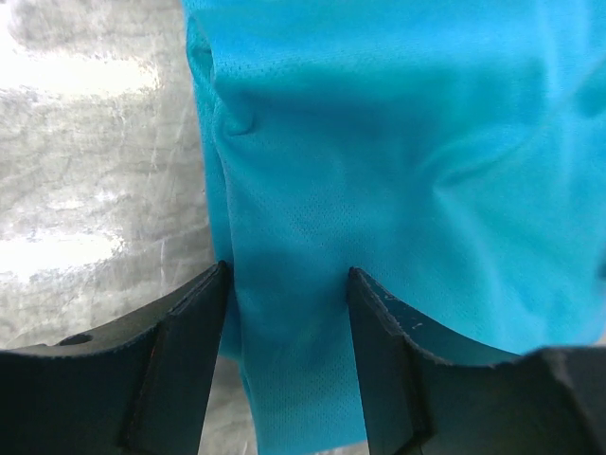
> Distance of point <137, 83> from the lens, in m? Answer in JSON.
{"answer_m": 0.13}
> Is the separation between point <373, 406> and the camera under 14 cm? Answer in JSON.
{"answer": true}
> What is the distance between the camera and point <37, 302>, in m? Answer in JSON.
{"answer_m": 0.14}
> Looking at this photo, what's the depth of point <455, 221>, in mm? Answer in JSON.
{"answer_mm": 155}
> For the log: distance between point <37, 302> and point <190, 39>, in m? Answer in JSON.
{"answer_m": 0.12}
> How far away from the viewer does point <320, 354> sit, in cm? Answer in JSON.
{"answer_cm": 15}
